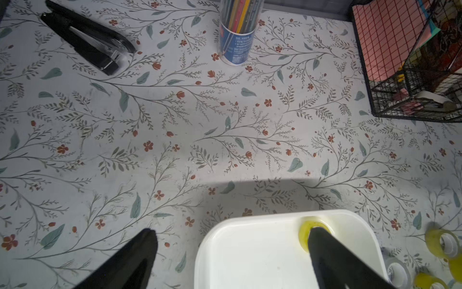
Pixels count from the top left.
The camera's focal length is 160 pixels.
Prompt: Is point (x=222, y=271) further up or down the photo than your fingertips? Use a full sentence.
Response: Point (x=222, y=271) is further down in the photo.

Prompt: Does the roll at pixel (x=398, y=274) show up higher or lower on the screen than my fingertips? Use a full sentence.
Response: The roll at pixel (x=398, y=274) is lower in the 2D image.

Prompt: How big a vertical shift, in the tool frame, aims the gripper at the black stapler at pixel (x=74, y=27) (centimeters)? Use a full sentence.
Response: On the wrist cam picture, the black stapler at pixel (x=74, y=27) is away from where the fingers aim, vertically, by 13.1 centimetres up.

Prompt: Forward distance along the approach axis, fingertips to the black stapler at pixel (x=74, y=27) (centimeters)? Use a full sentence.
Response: In the gripper's forward direction, the gap from the tips to the black stapler at pixel (x=74, y=27) measures 28.1 centimetres.

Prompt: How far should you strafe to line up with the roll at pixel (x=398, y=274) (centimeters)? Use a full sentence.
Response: The lateral shift required before the jaws line up with the roll at pixel (x=398, y=274) is 28.6 centimetres right.

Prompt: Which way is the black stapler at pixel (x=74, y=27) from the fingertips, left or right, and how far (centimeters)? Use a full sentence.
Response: The lateral offset of the black stapler at pixel (x=74, y=27) from the gripper fingertips is 27.7 centimetres left.

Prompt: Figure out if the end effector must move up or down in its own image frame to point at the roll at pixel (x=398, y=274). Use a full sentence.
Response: Aiming the end effector at the roll at pixel (x=398, y=274) requires, in the camera image, a move down.

